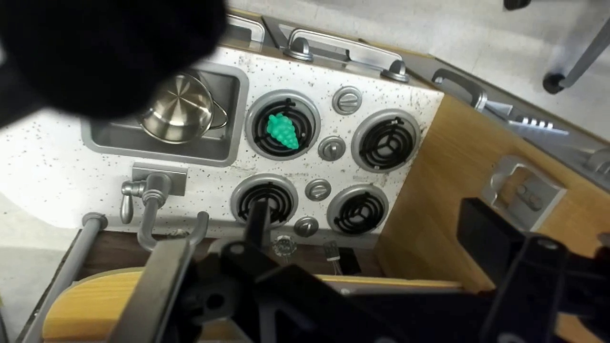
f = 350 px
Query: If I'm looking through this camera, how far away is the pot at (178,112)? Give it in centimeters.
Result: About 61.4 cm.
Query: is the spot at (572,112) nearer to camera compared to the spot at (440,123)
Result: No.
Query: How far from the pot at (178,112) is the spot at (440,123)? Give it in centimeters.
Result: About 47.1 cm.
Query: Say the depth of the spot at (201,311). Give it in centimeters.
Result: About 10.2 cm.
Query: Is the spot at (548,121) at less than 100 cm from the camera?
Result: Yes.
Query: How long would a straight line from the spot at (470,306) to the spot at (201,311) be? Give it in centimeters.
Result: About 7.4 cm.
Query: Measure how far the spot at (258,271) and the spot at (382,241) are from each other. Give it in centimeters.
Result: About 70.4 cm.
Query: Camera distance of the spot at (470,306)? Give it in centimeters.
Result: About 8.8 cm.
